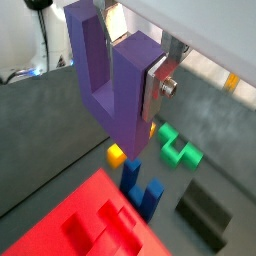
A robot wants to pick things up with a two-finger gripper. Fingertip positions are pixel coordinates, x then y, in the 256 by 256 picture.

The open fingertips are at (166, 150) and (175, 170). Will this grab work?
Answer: No

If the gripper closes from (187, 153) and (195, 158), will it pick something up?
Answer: No

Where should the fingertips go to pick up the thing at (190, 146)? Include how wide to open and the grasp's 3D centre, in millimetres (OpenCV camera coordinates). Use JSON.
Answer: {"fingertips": [[181, 148], [201, 163]], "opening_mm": 80, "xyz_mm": [239, 72, 564]}

